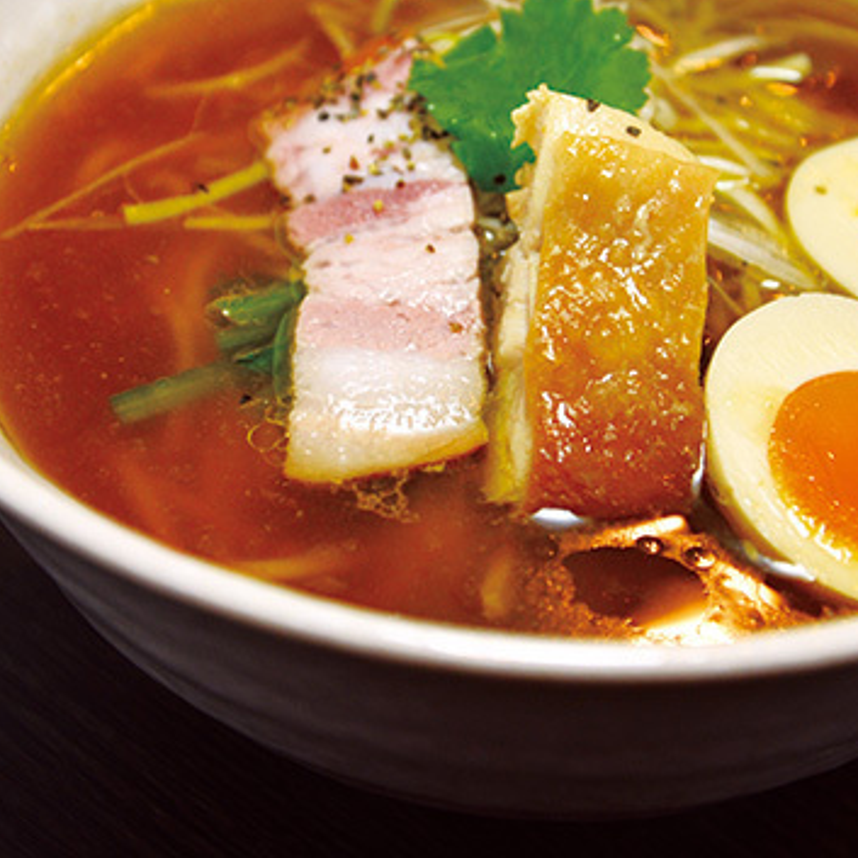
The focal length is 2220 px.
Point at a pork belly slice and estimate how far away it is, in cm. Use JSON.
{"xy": [377, 280], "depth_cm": 31.2}
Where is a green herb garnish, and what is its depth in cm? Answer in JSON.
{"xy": [523, 66], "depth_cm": 33.4}
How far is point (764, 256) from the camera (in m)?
0.326
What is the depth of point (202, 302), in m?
0.314
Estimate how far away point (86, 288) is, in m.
0.314
